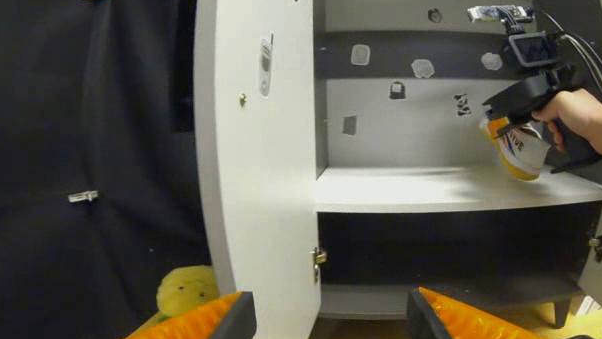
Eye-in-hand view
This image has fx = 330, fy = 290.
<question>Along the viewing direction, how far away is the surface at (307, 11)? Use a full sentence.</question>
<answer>The surface at (307, 11) lies at roughly 355 millimetres from the camera.</answer>
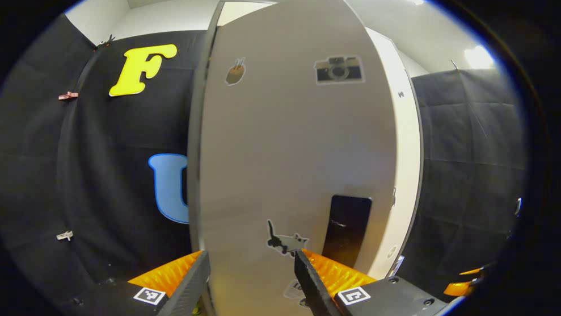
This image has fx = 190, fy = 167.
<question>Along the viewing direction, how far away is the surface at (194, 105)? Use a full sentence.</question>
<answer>The surface at (194, 105) lies at roughly 254 millimetres from the camera.</answer>
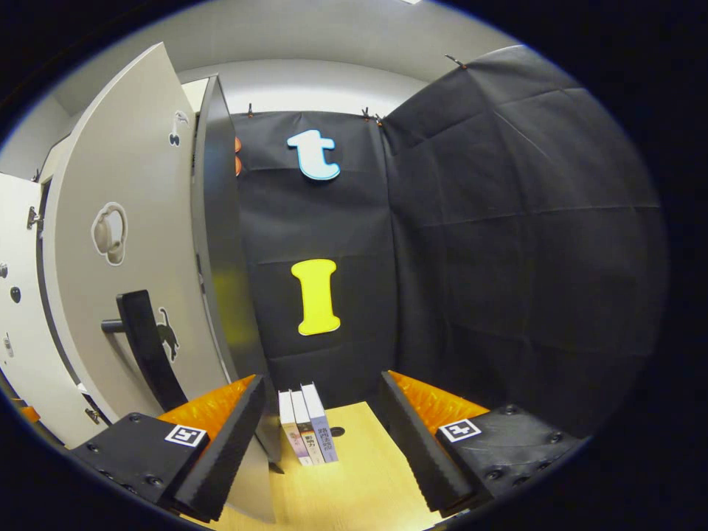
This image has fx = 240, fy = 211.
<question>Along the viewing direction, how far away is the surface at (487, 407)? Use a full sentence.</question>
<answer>The surface at (487, 407) lies at roughly 533 millimetres from the camera.</answer>
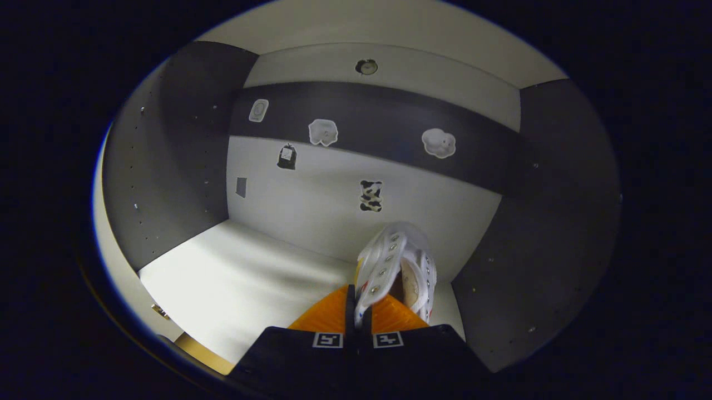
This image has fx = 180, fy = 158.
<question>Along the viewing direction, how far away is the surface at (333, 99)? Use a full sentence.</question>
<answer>The surface at (333, 99) lies at roughly 212 millimetres from the camera.</answer>
